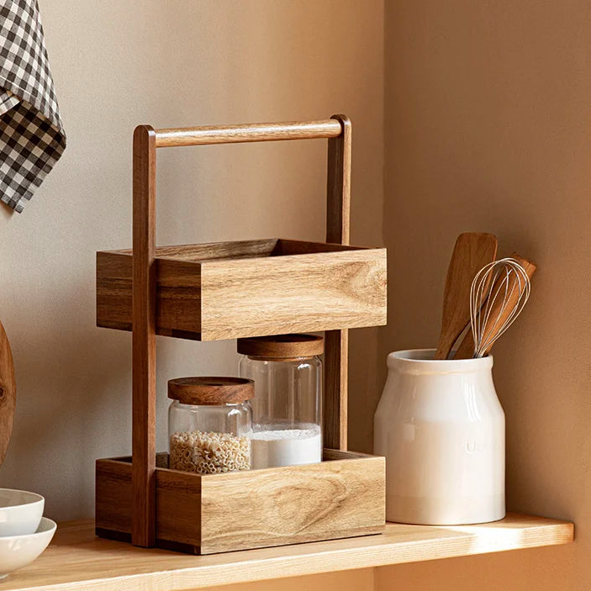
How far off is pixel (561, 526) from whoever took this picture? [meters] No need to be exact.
I'd say 1.88 m.

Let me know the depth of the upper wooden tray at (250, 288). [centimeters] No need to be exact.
About 173 cm.

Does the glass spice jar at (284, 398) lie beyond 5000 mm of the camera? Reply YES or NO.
NO

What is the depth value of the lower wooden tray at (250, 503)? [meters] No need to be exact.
Estimated at 1.75 m.

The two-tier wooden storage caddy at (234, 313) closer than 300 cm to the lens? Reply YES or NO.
YES

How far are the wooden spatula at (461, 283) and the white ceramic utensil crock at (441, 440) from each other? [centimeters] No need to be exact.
Roughly 18 cm in a straight line.

